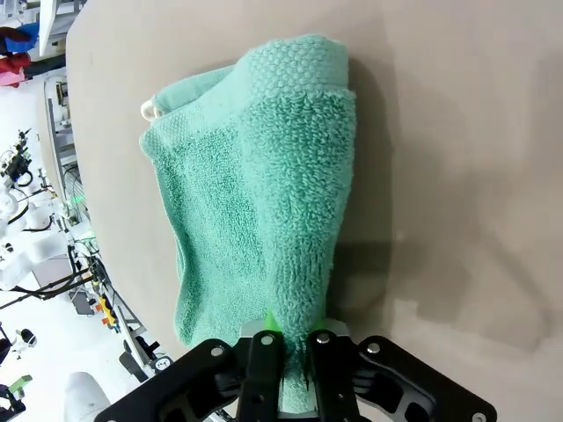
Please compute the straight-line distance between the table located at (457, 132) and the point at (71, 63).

~63.0 cm

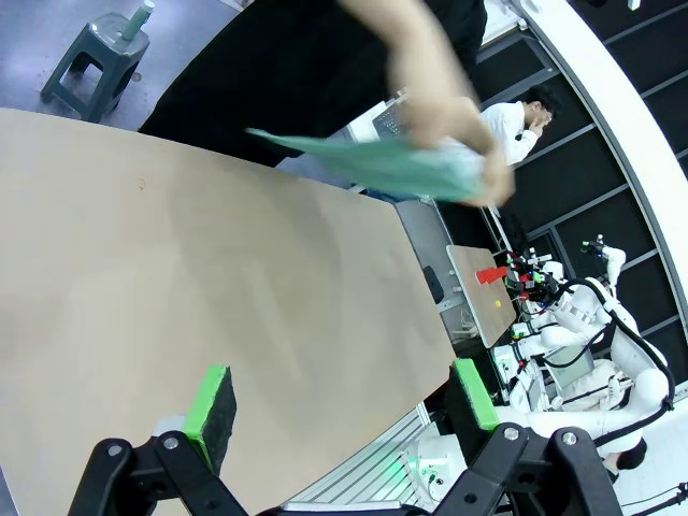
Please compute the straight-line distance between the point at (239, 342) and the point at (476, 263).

~203.7 cm

